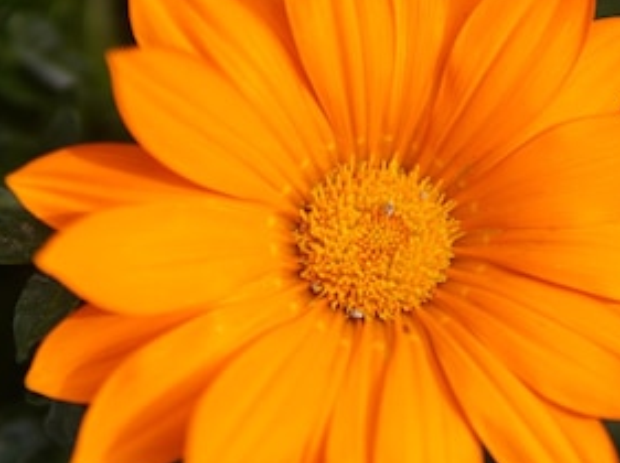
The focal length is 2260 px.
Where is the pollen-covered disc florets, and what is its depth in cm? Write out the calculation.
Position in the image: (376, 239)
Opposite edges: (307, 281), (444, 197)
Apparent size = √((444 - 307)² + (281 - 197)²) = 161 px
Actual size ≈ 1.8 cm
Depth = focal length × actual size / apparent size = 2260 × 1.8 / 161 = 25.3 cm
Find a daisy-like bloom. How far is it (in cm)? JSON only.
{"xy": [378, 248], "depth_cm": 24.9}
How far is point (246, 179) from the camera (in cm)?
23.6
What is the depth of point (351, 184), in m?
0.25
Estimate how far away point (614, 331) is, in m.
0.23
